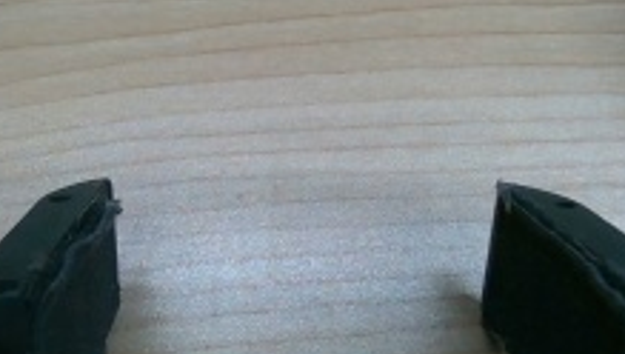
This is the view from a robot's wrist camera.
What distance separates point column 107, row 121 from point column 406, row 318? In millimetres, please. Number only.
69
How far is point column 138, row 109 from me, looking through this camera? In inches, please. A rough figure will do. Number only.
5
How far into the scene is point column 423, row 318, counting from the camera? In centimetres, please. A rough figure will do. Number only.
11
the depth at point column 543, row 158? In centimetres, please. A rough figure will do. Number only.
13
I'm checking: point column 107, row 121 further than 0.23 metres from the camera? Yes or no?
no
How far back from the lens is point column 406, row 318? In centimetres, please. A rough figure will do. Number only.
11
